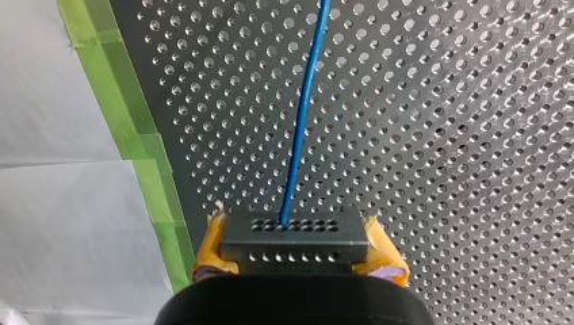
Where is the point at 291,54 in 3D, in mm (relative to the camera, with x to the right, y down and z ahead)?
(3, -106, 365)

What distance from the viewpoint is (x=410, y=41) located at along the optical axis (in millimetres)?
348

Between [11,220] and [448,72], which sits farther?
[11,220]

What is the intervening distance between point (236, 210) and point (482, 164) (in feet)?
0.839

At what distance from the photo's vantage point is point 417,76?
1.182 ft

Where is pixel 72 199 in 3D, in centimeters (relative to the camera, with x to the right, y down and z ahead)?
(-25.2, 3.0, 47.7)

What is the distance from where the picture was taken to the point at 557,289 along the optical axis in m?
0.447

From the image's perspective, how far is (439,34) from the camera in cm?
34.3

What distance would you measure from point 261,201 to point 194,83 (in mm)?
141

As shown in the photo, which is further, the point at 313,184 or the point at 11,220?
the point at 11,220

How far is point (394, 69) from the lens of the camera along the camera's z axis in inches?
14.17

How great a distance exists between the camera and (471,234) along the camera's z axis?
429 millimetres

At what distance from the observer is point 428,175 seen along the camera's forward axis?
1.321 ft

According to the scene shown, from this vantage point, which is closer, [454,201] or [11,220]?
[454,201]

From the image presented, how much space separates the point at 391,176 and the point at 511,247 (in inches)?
5.95

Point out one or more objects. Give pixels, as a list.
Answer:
- thin blue cable (301, 125)
- dark grey rectangular connector (294, 237)

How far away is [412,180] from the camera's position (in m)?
0.408

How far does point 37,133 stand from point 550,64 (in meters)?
0.501
